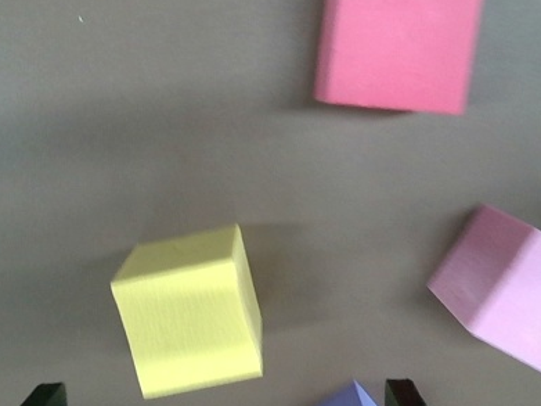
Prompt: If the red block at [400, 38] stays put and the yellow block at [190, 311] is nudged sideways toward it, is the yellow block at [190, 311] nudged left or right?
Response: right

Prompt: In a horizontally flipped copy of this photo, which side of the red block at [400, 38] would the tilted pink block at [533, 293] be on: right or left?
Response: left

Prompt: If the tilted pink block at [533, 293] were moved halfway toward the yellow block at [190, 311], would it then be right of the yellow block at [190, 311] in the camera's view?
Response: yes

